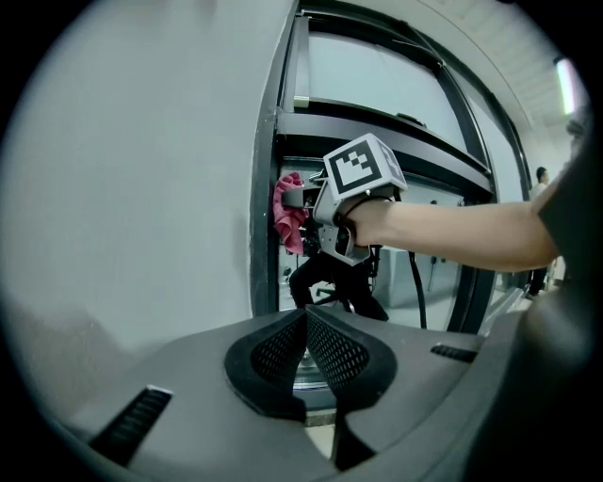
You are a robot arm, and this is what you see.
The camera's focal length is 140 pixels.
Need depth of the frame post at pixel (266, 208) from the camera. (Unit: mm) 233
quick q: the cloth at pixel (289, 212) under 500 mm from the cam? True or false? True.
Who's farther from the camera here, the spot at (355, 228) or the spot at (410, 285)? spot at (410, 285)
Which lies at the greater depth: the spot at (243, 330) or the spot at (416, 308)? spot at (416, 308)
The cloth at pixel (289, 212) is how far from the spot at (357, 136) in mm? 223
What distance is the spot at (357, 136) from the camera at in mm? 257
